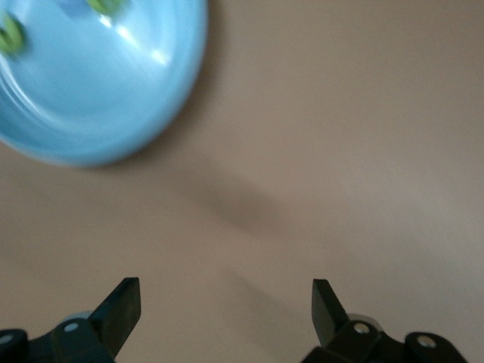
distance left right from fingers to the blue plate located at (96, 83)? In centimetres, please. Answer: left 9.9
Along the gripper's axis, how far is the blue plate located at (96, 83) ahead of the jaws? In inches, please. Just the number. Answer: 2.5
